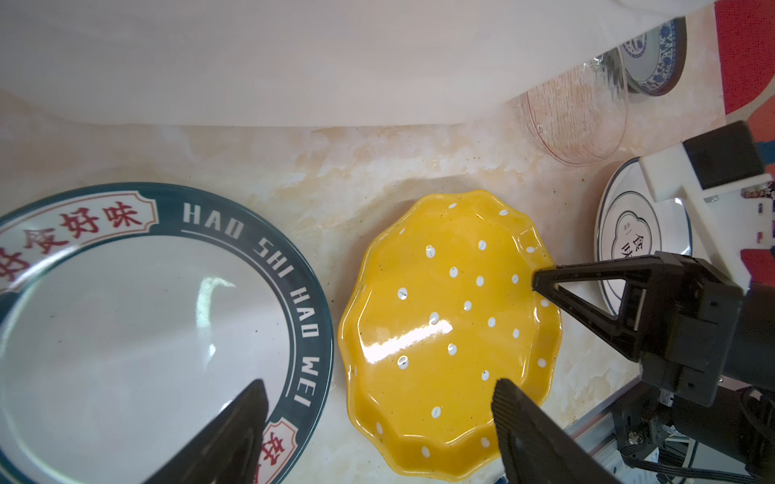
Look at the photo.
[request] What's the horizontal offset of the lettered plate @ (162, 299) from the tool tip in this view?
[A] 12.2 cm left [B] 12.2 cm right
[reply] A
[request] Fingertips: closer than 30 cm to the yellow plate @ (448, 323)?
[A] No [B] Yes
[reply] B
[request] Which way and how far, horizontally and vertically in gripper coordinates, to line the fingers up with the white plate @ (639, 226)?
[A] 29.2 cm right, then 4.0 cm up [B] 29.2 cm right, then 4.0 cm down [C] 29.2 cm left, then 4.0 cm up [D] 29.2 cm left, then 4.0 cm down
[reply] B
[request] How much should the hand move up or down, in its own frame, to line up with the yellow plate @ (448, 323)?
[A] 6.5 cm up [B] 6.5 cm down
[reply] B
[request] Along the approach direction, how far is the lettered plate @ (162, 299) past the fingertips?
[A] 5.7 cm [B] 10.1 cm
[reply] A
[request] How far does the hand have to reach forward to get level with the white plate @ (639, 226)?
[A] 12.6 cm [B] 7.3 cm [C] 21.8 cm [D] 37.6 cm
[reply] C
